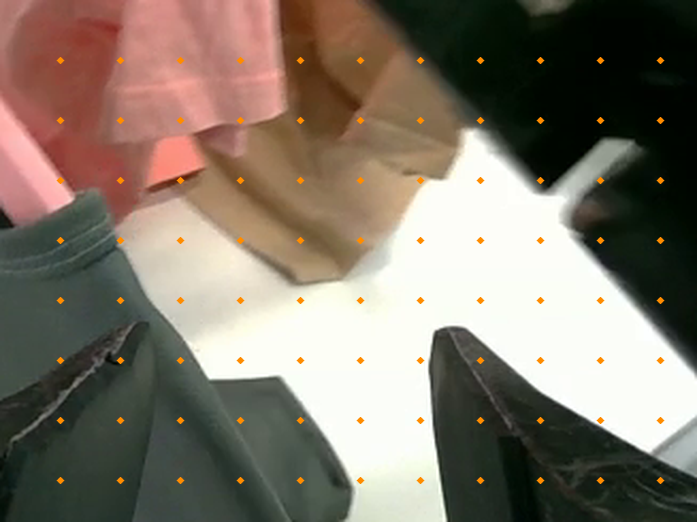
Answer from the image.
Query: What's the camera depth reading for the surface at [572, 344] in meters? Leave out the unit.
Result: 0.629
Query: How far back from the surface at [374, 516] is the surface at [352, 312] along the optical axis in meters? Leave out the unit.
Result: 0.079
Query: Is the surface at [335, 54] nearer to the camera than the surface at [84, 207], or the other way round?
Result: surface at [84, 207]
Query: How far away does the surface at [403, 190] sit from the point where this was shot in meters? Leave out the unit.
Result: 0.653
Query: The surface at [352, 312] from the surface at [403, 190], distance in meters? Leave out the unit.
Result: 0.122
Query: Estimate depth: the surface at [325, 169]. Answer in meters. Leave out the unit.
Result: 0.633
